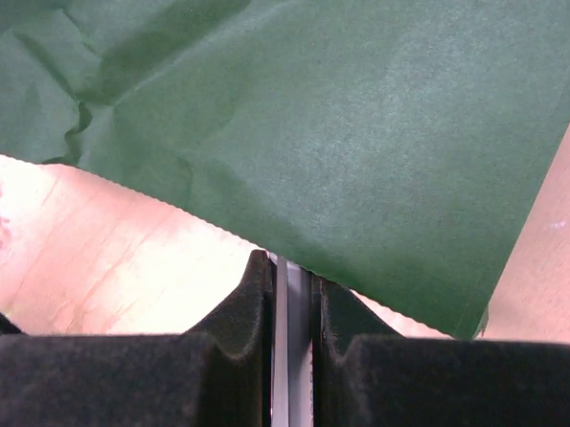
Query: Depth to the spot at (17, 271), please. Tell me briefly.
Result: I'd say 28.1 cm.
Query: Which sits closer to the camera, the spot at (131, 315) or the spot at (200, 52), in this frame? Tell me briefly.
Result: The spot at (200, 52) is in front.
Query: Find the distance between the spot at (131, 315) and the spot at (529, 119). Tell me briefly.
Result: I get 23.3 cm.
Query: Looking at this photo, is the spot at (31, 94) or the spot at (529, 119) farther from where the picture was taken? Tell me briefly.
Result: It would be the spot at (31, 94).
Query: Say the depth of the spot at (194, 22). Tell me briefly.
Result: That's 16.6 cm.
Query: What distance is the spot at (95, 30) from the camera at? Tell me briefly.
Result: Its depth is about 17.3 cm.
